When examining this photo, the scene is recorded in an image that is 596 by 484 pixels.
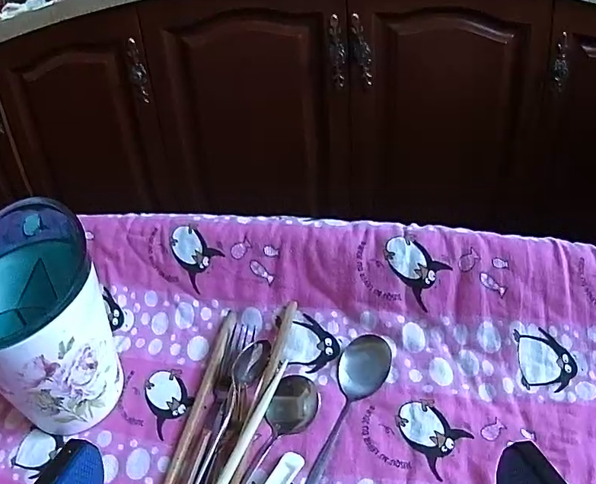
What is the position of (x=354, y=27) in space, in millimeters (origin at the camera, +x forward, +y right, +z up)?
(814, 104, 406)

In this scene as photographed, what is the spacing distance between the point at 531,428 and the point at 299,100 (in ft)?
2.521

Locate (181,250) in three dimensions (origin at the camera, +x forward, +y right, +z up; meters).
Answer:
(0.416, -0.105, -0.007)

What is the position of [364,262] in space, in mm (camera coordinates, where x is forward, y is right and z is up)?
(379, 54, -17)

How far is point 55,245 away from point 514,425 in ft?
1.185

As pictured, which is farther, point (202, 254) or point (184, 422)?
point (202, 254)

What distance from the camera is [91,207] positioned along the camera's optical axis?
3.604 ft

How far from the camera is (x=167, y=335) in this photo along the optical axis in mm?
383

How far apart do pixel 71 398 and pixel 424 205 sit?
875 millimetres

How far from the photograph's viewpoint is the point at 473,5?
758mm

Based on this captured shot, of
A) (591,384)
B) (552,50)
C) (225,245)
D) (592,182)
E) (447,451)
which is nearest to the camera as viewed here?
(447,451)

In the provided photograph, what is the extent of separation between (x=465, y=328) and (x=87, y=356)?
28.1cm

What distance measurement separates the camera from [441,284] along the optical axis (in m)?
0.364

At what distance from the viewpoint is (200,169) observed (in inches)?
40.18

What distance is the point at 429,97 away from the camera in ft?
2.875

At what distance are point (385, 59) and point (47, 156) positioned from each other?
795mm

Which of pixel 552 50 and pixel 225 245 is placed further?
pixel 552 50

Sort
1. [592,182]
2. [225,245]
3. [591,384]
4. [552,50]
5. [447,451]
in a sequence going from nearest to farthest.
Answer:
1. [447,451]
2. [591,384]
3. [225,245]
4. [552,50]
5. [592,182]

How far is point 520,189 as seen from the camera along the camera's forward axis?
96.1cm

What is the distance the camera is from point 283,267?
0.394 m

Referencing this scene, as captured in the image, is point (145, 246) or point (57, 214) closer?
point (57, 214)

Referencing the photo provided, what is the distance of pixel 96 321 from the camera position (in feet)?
0.973

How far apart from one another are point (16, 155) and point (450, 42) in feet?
3.317
